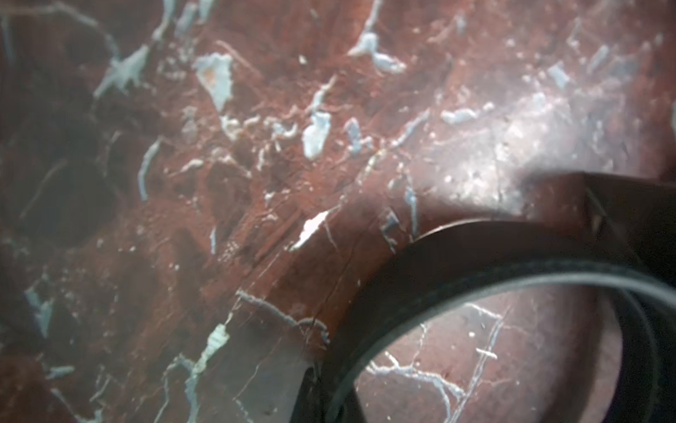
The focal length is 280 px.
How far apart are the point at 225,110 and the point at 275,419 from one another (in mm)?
105

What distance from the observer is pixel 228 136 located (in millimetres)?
84

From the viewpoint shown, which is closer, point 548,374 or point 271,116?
point 271,116

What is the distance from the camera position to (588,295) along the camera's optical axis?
10.6 cm

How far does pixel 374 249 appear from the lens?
96 millimetres

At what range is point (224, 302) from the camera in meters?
0.095

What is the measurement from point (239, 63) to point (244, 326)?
0.079 meters

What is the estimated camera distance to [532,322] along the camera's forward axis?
0.107m

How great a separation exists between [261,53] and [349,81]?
0.026 metres

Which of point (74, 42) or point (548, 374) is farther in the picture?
point (548, 374)

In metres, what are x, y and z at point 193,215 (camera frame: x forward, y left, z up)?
(0.088, 0.046, -0.001)

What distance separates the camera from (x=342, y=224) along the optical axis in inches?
3.66

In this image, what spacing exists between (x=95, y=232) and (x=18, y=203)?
23mm

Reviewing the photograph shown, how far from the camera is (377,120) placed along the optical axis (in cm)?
8.7

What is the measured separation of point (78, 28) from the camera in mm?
76

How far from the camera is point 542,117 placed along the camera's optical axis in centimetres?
9.1

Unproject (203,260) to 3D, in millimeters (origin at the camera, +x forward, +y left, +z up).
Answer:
(92, 44, -15)

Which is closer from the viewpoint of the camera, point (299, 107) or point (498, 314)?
point (299, 107)

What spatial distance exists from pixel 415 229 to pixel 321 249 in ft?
0.103

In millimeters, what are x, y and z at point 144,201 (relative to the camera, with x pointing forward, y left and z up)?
(86, 60, 3)
